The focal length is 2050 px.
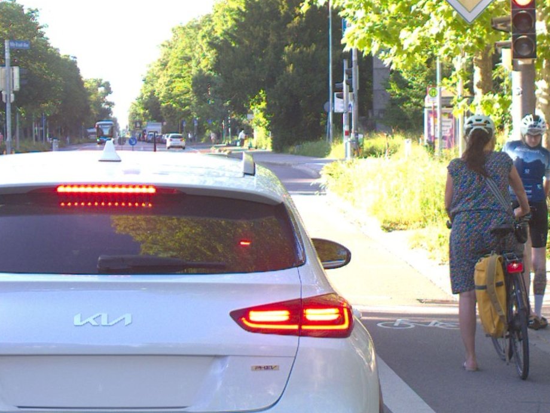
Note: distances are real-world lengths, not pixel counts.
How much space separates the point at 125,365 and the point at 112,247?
1.15 ft

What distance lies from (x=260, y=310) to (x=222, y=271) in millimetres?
168

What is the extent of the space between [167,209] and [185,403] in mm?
709

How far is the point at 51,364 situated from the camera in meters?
6.10

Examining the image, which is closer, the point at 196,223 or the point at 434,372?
the point at 196,223

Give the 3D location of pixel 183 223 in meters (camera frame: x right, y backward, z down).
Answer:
(-0.29, -6.49, 0.05)

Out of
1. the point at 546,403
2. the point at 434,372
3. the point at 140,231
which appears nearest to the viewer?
the point at 140,231

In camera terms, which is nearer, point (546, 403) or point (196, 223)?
point (196, 223)

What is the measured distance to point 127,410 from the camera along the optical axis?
611 cm

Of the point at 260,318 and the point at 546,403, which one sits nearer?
the point at 260,318

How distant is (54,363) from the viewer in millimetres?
6095

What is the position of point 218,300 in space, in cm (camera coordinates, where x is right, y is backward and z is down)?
(-17, -614, 28)

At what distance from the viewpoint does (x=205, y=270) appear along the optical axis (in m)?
6.22

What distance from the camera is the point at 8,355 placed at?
6102 millimetres

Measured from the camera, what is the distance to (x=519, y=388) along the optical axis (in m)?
13.0

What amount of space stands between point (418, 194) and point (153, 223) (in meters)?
27.3

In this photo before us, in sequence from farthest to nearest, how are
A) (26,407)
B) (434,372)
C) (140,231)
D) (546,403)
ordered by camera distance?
(434,372) > (546,403) > (140,231) > (26,407)

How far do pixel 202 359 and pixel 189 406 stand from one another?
145 millimetres

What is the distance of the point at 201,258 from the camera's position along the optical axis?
621cm

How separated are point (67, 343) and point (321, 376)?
0.78 m

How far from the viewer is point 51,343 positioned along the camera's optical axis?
6.08m

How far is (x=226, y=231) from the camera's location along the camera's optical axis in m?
6.57

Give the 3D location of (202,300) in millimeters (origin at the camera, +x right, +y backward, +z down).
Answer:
(-215, -6128, 278)
